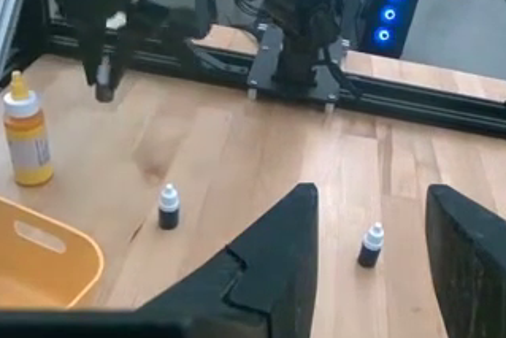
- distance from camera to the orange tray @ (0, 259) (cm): 41
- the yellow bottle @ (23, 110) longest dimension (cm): 11
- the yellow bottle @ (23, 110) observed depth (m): 0.46
